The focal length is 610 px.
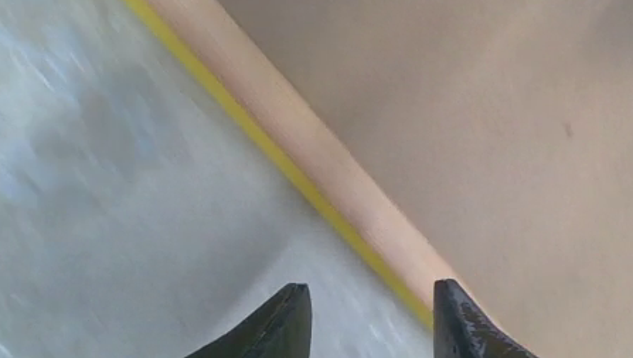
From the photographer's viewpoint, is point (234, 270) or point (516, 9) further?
point (516, 9)

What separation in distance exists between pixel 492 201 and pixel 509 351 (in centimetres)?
12.2

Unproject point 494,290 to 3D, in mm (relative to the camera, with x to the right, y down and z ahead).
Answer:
(63, 40, 208)

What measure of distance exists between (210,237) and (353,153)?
0.163 feet

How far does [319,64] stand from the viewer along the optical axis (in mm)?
189

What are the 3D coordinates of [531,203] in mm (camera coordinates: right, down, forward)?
(79, 9, 215)

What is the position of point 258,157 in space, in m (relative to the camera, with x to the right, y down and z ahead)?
(-0.017, -0.006, 0.190)

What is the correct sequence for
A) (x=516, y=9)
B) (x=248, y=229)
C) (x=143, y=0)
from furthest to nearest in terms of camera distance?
1. (x=516, y=9)
2. (x=248, y=229)
3. (x=143, y=0)

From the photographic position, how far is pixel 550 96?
0.219 meters

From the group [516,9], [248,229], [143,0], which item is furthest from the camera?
[516,9]

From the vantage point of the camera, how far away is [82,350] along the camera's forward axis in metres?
0.176

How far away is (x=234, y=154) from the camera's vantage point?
0.617ft

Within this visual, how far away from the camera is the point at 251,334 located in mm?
106

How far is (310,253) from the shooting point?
19.5 cm

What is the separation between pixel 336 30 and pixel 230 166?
0.175ft

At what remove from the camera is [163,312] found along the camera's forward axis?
182 mm

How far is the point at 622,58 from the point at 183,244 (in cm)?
18.1

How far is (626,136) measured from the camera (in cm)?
23.1

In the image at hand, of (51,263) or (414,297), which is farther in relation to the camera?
(414,297)

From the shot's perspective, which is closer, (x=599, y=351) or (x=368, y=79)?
(x=368, y=79)

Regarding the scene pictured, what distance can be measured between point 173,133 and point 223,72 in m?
0.023

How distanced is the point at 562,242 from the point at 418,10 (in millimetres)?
101

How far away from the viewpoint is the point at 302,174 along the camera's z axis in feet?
0.620
